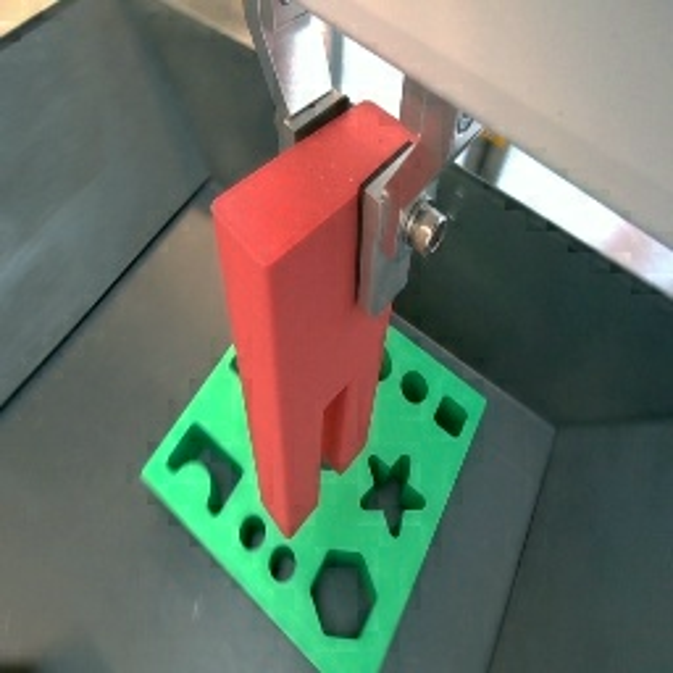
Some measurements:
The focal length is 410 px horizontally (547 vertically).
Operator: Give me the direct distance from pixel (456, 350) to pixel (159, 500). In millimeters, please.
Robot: Estimated: 339 millimeters.
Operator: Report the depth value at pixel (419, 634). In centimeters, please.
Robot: I'd say 36.0 centimeters.
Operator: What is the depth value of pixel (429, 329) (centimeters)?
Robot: 48.3 centimeters or so.
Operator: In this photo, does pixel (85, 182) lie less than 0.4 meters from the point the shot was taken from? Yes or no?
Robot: no
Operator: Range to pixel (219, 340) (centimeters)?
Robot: The depth is 46.8 centimeters.
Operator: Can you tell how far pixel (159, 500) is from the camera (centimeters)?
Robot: Close to 39.7 centimeters.
